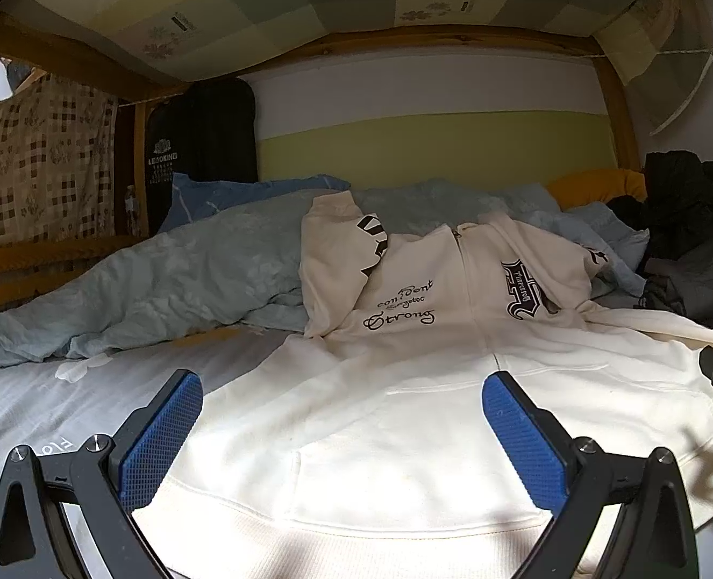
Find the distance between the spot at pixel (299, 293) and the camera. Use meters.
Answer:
around 0.657 meters
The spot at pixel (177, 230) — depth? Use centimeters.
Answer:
around 73.3 centimeters
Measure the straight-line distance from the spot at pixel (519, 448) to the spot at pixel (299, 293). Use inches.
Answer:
around 23.6 inches
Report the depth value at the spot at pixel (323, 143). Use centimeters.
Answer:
around 107.0 centimeters
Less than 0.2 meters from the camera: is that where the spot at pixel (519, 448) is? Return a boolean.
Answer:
true
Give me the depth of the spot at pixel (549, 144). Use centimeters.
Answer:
around 98.2 centimeters
